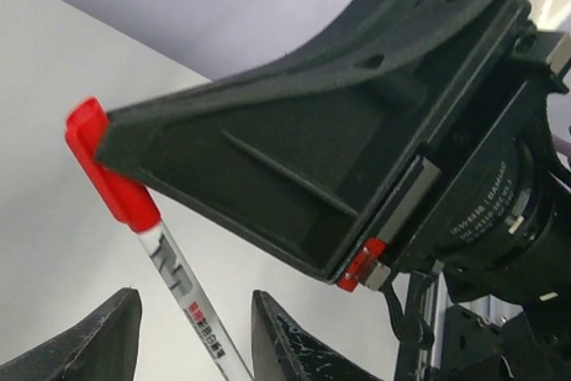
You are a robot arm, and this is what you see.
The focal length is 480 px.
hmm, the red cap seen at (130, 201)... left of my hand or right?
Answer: Left
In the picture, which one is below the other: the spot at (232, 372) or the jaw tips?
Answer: The spot at (232, 372)
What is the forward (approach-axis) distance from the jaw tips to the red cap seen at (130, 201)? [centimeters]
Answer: Approx. 1.9 centimeters
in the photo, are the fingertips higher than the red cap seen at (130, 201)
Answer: No
